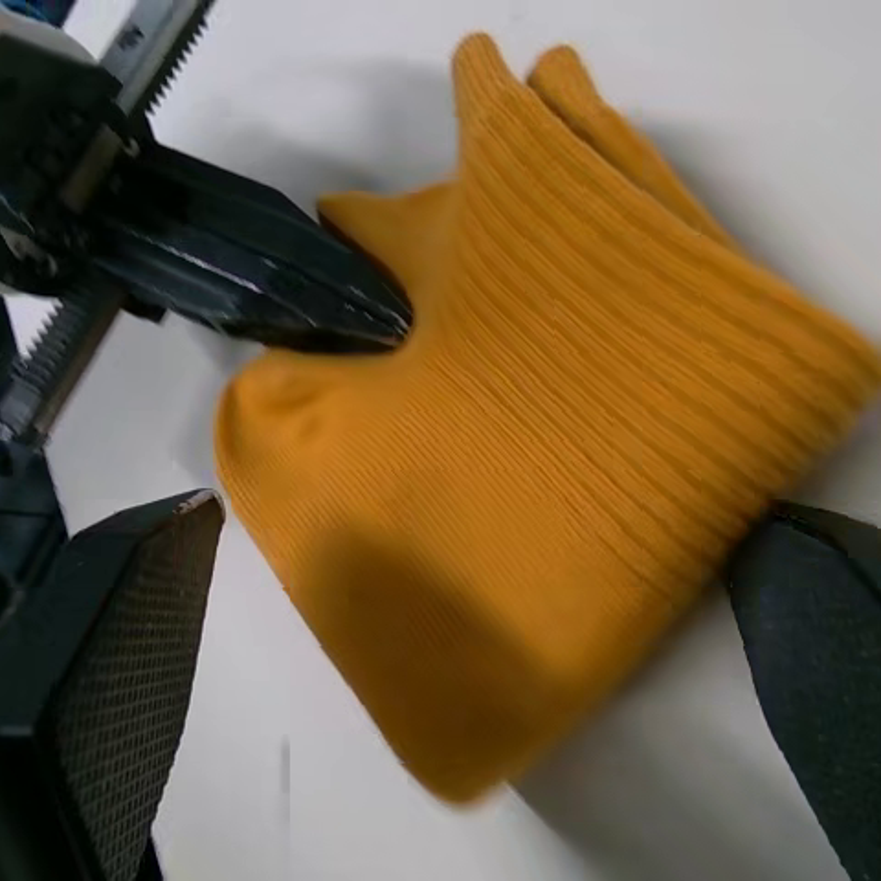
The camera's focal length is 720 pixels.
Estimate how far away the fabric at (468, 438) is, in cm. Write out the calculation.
Actual size ≈ 8.8 cm
Edges: (300, 609), (698, 206)
Apparent size = √((698 − 300)² + (609 − 206)²) = 566 px
Depth = focal length × actual size ÷ apparent size = 720 × 8.8 ÷ 566 = 11.2 cm
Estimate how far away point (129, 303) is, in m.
0.173
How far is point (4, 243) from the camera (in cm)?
15.5
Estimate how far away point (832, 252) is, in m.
0.097
